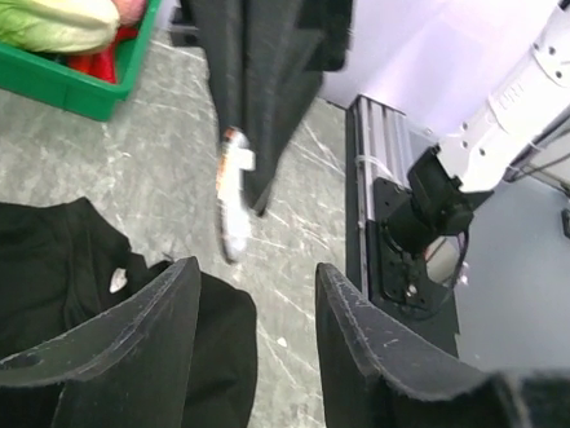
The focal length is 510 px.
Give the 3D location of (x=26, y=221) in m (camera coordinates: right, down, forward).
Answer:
(-0.228, 0.007, 0.440)

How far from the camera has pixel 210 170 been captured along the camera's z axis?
1.964 feet

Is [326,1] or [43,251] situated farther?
[43,251]

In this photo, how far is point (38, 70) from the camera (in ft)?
1.64

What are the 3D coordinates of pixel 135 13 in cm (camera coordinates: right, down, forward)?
(-18.7, -25.0, 62.4)

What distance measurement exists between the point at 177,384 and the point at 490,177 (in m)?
0.48

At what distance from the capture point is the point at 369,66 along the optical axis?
81.2cm

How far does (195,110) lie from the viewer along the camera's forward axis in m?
0.65

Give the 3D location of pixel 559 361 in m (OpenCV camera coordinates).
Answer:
(0.365, 0.196, 0.674)

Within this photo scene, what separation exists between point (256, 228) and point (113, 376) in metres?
0.50

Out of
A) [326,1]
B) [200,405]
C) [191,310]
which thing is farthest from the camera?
[200,405]

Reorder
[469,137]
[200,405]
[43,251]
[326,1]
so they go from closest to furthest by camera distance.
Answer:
[326,1]
[200,405]
[43,251]
[469,137]

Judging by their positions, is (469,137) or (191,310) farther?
(469,137)

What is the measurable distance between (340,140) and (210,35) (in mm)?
603

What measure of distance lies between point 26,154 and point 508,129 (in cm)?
47.4

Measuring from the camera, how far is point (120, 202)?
20.27 inches

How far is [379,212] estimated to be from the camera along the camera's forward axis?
0.68 metres

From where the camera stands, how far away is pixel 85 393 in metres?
0.06

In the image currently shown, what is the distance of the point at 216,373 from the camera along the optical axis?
0.43 m

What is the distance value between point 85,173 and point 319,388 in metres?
0.32

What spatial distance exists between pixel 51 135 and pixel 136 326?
0.50m

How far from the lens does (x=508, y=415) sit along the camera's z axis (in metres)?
0.03

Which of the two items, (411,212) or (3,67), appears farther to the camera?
(411,212)
